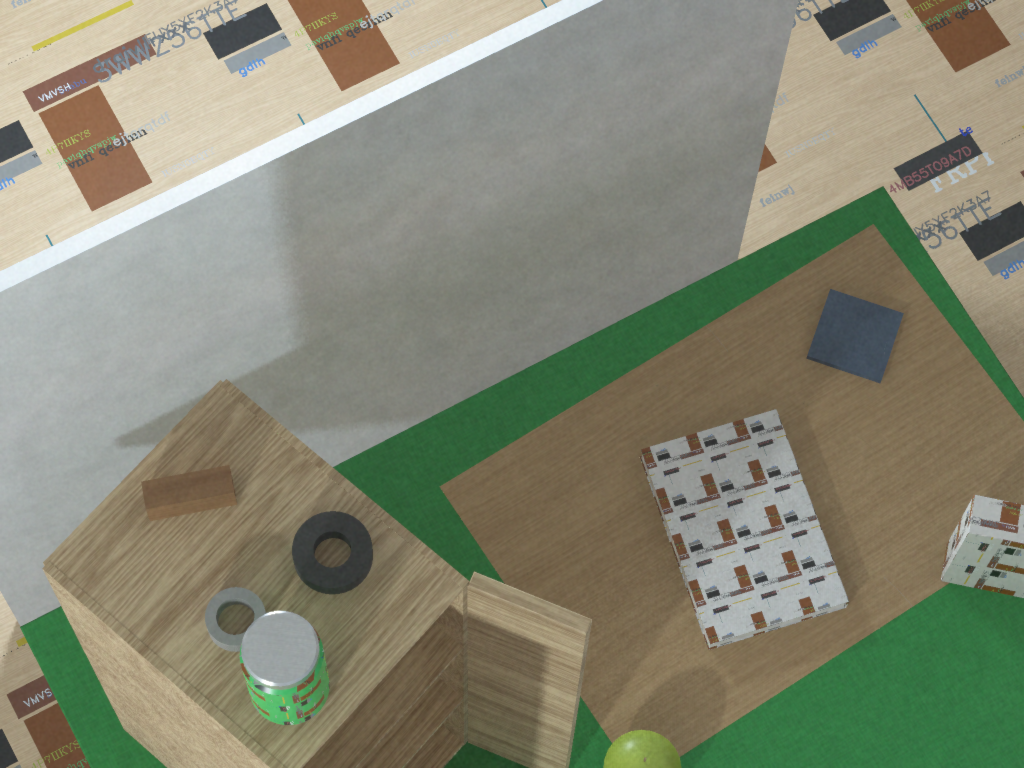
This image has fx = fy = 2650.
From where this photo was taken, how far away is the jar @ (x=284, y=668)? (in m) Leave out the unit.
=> 2.09
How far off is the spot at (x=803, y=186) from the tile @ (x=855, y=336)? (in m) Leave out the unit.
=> 0.87
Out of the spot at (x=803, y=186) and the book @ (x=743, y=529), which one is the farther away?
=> spot at (x=803, y=186)
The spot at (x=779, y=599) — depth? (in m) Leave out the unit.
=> 2.81
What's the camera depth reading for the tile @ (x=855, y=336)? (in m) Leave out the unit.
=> 2.94
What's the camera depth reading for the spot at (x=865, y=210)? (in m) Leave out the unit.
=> 3.00
